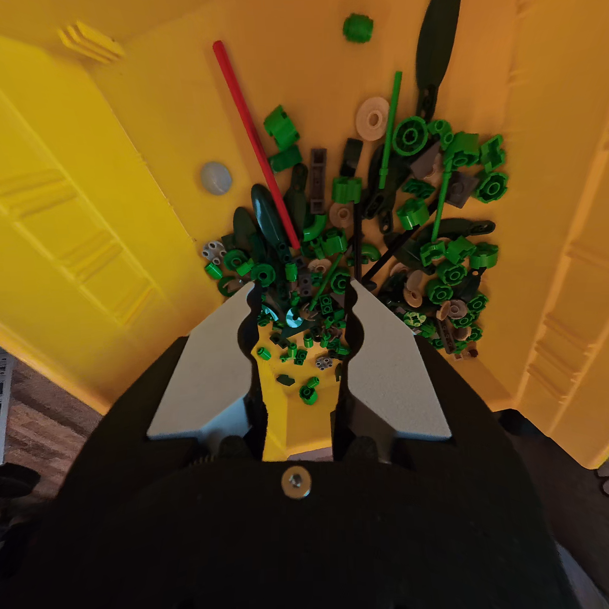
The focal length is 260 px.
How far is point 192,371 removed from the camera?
0.260 feet

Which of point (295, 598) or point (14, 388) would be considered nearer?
point (295, 598)

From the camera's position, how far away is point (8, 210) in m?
0.074

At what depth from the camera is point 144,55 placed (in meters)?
0.108

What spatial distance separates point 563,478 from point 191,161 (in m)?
0.496

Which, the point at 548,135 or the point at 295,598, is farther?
the point at 548,135

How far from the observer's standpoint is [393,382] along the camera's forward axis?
7.5 cm

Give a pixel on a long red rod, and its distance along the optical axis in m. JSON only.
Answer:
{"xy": [253, 141], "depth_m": 0.124}

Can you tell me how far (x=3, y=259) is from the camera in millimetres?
70

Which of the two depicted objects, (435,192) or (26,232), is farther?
(435,192)

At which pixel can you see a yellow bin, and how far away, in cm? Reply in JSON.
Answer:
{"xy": [165, 115], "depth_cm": 12.1}

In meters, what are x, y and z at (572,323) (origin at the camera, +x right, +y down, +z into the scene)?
(0.141, 0.010, 0.134)

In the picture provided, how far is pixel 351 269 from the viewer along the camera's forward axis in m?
0.175

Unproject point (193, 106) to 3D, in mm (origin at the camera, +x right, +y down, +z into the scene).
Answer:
(-52, -93, 119)

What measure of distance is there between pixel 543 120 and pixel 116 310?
0.199 metres

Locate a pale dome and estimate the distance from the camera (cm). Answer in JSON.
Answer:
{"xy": [216, 178], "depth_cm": 13.4}

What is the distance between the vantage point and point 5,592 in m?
1.757

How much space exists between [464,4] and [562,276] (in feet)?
0.428

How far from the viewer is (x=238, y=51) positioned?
110 millimetres

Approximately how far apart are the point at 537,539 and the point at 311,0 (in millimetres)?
178
